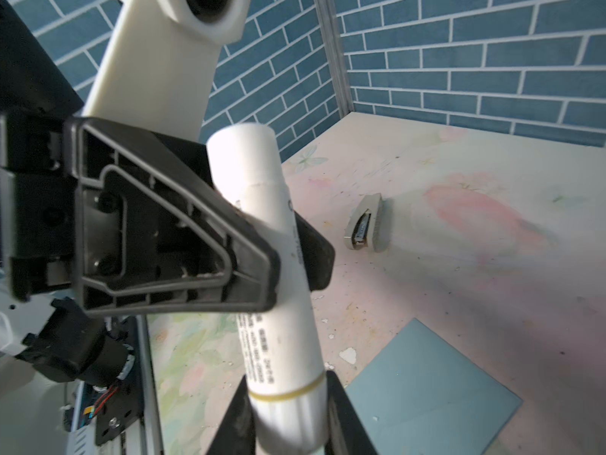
Of the spot at pixel (478, 49) and the spot at pixel (60, 329), which has the smaller depth?
The spot at pixel (60, 329)
Measure the straight-line distance from the spot at pixel (375, 60) to the stapler @ (369, 225). (Unit: m)
Around 0.467 m
If you stretched a string from the spot at pixel (91, 184) straight to the spot at pixel (416, 433), how long would it be, in m?
Around 0.313 m
Which object has the greater depth, the spot at pixel (416, 433) or the stapler @ (369, 225)?
The stapler @ (369, 225)
